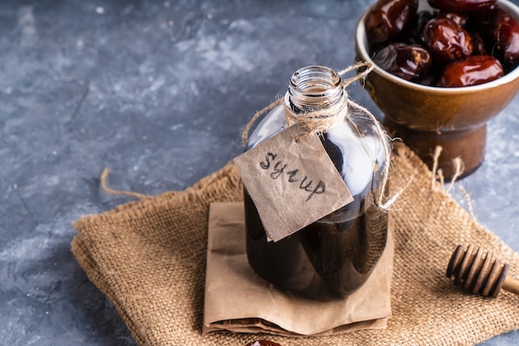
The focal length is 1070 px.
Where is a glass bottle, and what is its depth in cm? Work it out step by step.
Position in the image: (340, 230)
Edge pixels: (320, 298), (332, 70)
Apparent size = √((332 − 320)² + (298 − 70)²) = 228 px
Actual size ≈ 13.2 cm
Depth = focal length × actual size / apparent size = 1070 × 13.2 / 228 = 61.9 cm
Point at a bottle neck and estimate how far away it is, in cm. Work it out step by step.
Position in the image: (315, 90)
Edge pixels: (287, 91), (342, 90)
Apparent size = √((342 − 287)² + (91 − 90)²) = 55 px
Actual size ≈ 3.1 cm
Depth = focal length × actual size / apparent size = 1070 × 3.1 / 55 = 60.3 cm
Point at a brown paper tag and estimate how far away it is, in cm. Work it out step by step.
Position in the image: (291, 182)
Edge pixels: (254, 147), (326, 215)
Apparent size = √((326 − 254)² + (215 − 147)²) = 99 px
Actual size ≈ 5.5 cm
Depth = focal length × actual size / apparent size = 1070 × 5.5 / 99 = 59.4 cm
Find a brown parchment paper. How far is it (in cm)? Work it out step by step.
Position in the image: (274, 304)
Edge pixels: (206, 270), (385, 319)
Apparent size = √((385 − 206)² + (319 − 270)²) = 186 px
Actual size ≈ 11.3 cm
Depth = focal length × actual size / apparent size = 1070 × 11.3 / 186 = 65.0 cm
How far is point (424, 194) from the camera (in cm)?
71.8
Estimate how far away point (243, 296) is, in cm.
65.2
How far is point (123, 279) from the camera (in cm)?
67.4
